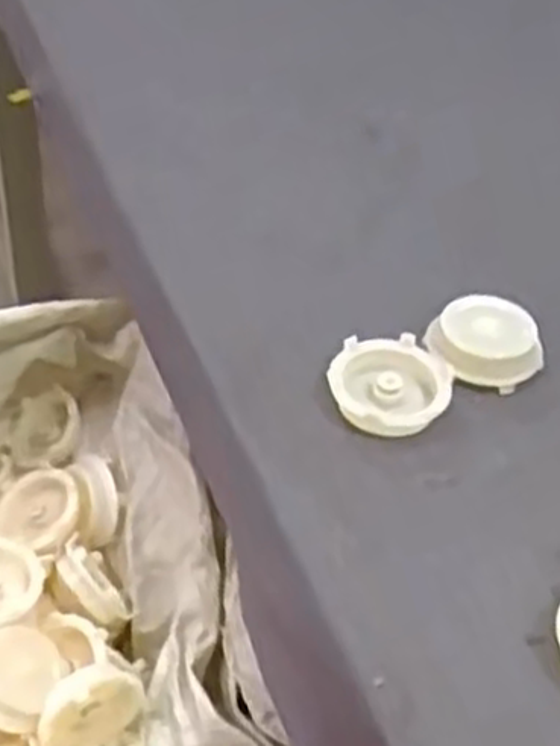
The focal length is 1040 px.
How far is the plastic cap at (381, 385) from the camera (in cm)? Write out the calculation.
Edges: (327, 383), (453, 383)
Actual size ≈ 6.2 cm
Size in the image = 453 − 327 = 126 px
Depth = focal length × actual size ÷ size in the image = 1040 × 6.2 ÷ 126 = 51.2 cm
